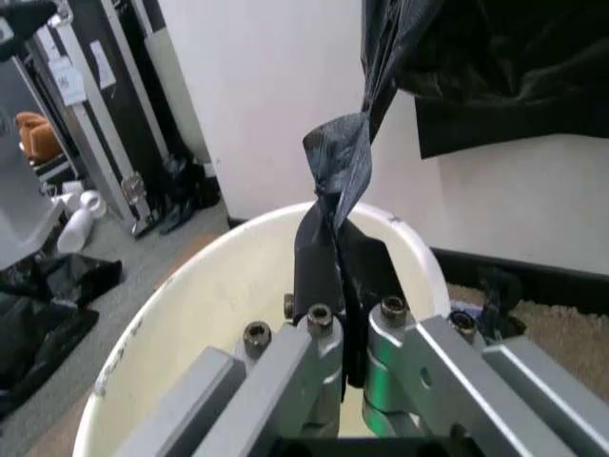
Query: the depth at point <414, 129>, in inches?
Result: 19.6 inches.
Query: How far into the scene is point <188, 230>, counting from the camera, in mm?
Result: 1134 millimeters.
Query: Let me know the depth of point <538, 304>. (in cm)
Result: 47.1 centimeters.
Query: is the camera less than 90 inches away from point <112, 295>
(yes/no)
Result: Yes.
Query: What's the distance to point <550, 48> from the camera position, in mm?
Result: 337 millimeters.
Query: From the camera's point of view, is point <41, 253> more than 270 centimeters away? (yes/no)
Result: No.
